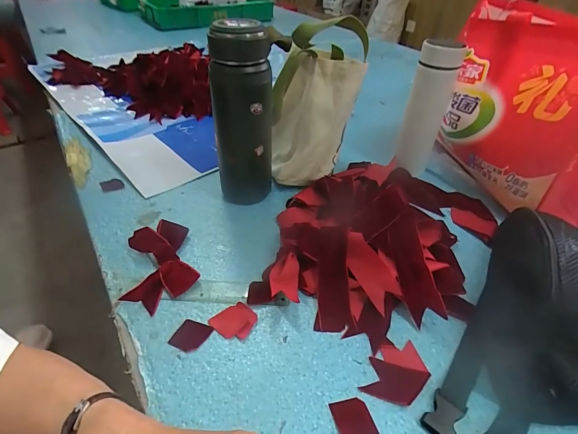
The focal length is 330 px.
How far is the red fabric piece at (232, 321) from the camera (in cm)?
36.5
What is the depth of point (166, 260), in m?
0.406
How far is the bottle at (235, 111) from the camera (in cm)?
46.1
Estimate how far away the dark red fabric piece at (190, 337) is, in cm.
35.2
